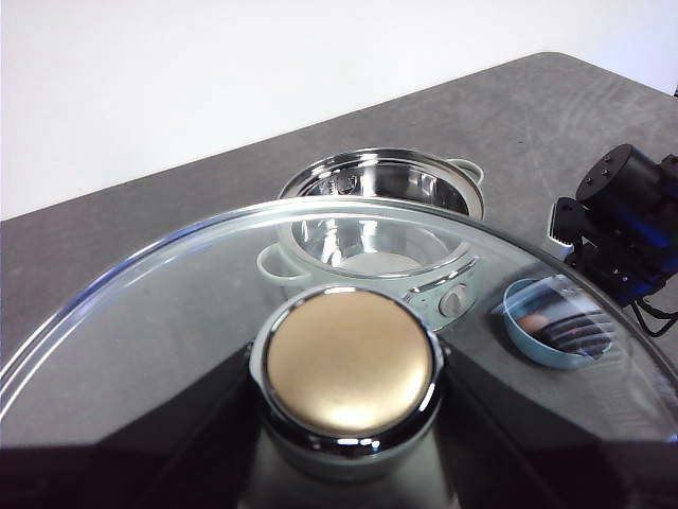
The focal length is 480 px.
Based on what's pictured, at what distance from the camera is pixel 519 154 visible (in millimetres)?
841

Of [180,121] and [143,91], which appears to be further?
[180,121]

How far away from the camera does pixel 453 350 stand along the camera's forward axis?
12.1 centimetres

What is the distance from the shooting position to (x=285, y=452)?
95 mm

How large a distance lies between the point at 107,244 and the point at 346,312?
0.74 metres

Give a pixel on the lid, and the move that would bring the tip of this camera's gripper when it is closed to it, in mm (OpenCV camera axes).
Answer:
(159, 318), offset (-64, -5, 32)

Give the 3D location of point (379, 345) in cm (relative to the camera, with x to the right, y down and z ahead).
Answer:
(0.7, 1.9, 10.0)

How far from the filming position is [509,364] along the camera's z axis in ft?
1.67

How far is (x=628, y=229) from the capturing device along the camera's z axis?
0.41 metres

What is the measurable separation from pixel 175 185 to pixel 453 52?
649mm

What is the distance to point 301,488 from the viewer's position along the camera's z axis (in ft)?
0.33

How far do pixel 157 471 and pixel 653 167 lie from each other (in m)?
0.43

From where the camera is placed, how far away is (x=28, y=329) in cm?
63.0

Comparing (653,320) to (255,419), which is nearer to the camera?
(255,419)

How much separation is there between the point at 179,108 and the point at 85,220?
0.25 meters

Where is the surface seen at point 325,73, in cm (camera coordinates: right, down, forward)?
(-4.1, -35.1, 93.2)

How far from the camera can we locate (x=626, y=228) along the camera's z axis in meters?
0.41

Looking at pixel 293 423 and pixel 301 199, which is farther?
pixel 301 199
